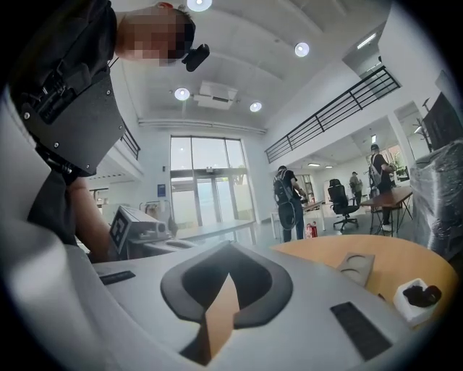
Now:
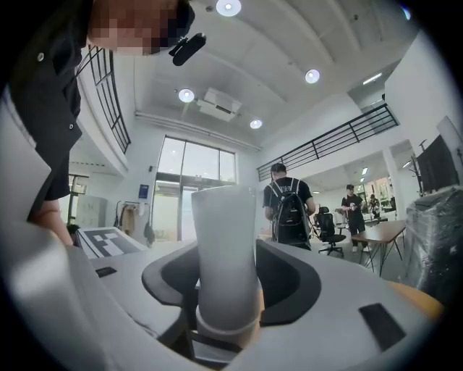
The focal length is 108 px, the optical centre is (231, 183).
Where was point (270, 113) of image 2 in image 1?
[268, 93]
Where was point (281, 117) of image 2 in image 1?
[280, 95]
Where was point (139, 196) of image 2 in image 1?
[158, 195]
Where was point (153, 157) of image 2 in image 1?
[163, 158]
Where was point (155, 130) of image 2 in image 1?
[160, 133]
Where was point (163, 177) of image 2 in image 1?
[177, 174]
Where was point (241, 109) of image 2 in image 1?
[238, 94]
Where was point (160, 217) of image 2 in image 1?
[181, 211]
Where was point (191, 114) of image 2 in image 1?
[190, 111]
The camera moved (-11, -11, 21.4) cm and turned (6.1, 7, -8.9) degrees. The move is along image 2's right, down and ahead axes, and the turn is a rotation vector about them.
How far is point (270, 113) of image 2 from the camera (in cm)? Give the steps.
Match in image 1: (268, 93)
Lens distortion: too large to triangulate
Depth ≈ 601.4 cm
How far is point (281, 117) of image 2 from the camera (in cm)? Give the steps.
Match in image 1: (280, 95)
Lens distortion: too large to triangulate
Depth ≈ 606.4 cm
